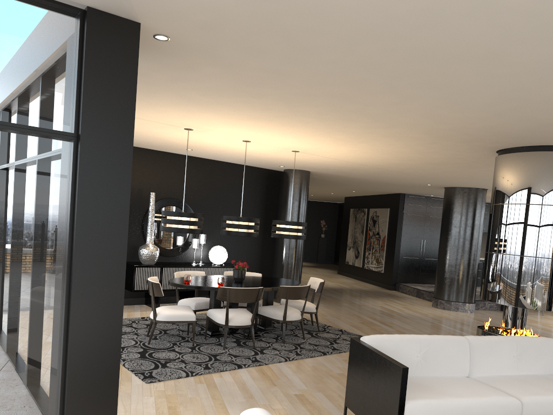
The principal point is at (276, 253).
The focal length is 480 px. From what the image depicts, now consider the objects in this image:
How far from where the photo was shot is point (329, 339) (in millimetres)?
6928

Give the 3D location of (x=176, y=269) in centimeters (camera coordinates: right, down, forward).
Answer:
(-171, 29, 815)

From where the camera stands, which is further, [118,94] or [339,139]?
[339,139]

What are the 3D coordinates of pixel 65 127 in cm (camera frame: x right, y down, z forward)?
(-120, -71, 271)

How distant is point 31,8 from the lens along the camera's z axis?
255cm

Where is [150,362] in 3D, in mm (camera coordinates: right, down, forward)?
(-1367, 1187, 5189)

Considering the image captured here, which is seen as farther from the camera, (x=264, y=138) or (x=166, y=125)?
(x=264, y=138)

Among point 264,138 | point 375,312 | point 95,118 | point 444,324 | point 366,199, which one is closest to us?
point 95,118

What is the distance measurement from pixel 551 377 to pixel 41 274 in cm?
411

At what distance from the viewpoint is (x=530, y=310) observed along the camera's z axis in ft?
38.2

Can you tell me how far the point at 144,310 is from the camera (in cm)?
794

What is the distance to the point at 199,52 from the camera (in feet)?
10.5

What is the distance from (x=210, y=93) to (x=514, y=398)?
137 inches

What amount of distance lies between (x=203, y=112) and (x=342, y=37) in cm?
255

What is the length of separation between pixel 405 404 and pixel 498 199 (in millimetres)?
3516

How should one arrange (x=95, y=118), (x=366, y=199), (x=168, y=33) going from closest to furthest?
(x=95, y=118) < (x=168, y=33) < (x=366, y=199)

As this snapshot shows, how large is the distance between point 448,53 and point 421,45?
0.22 metres

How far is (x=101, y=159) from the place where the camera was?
273cm

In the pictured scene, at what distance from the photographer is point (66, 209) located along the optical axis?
2.75 metres

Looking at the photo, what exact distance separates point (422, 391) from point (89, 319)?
2.33 metres

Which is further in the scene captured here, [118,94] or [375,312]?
[375,312]

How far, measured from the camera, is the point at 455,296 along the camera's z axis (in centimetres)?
1054

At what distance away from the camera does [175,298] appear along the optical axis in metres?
8.83
